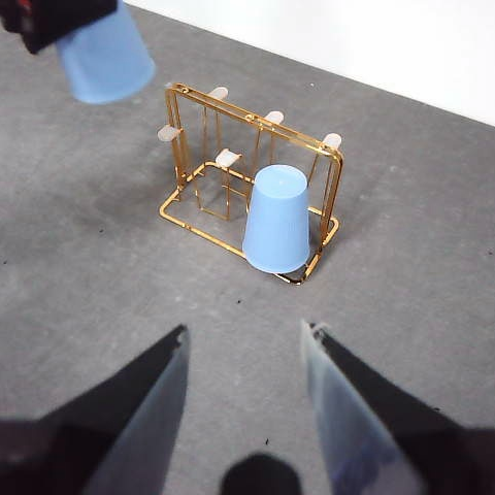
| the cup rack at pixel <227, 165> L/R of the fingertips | Left |
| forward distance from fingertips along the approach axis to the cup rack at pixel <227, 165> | 40.9 cm |
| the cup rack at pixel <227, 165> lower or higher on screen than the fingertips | Higher |
